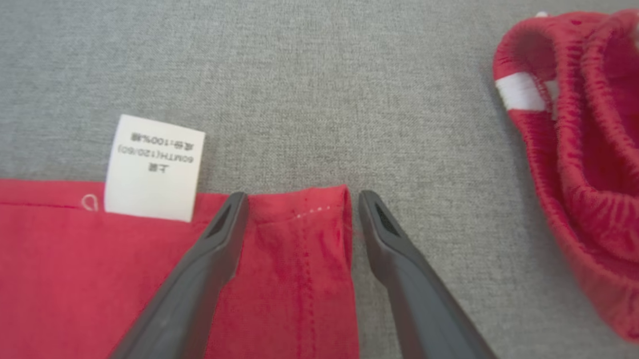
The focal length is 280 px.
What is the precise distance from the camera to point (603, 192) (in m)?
0.084

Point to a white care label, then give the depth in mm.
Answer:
[153,166], 93 mm

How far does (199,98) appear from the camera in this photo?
0.119m

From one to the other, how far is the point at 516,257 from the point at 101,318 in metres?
0.145

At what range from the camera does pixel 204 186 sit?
0.103 metres

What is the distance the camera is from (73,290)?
8.7 centimetres

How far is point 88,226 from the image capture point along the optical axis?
0.095m

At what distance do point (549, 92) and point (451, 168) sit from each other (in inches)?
1.97

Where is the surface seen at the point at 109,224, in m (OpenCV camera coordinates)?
(-0.075, 0.016, 0.095)

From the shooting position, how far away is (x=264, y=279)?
3.51 inches

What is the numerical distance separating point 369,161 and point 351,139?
1.2cm

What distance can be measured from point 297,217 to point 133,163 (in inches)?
2.31

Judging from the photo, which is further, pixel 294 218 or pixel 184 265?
pixel 294 218

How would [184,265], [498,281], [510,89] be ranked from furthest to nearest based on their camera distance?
[510,89], [498,281], [184,265]

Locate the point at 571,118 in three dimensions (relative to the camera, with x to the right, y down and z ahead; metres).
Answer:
(0.086, -0.021, 0.094)

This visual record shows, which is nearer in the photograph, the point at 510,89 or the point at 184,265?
the point at 184,265

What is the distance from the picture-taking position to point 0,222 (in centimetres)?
9.2

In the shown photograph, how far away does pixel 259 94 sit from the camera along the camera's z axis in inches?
4.77
